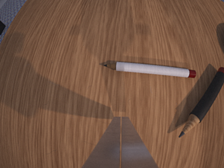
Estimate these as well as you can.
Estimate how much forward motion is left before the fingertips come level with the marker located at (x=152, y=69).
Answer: 2.2 centimeters.
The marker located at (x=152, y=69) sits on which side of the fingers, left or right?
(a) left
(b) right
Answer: (b)
